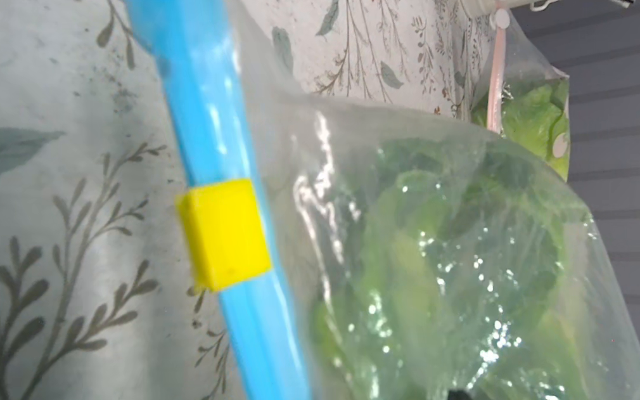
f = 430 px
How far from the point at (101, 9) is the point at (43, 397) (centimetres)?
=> 8.8
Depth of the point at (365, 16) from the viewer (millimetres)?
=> 244
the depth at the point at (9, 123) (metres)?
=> 0.104
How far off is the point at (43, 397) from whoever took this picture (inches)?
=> 4.3
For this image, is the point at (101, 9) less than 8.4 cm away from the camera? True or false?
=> false
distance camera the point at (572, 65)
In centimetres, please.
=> 60.1
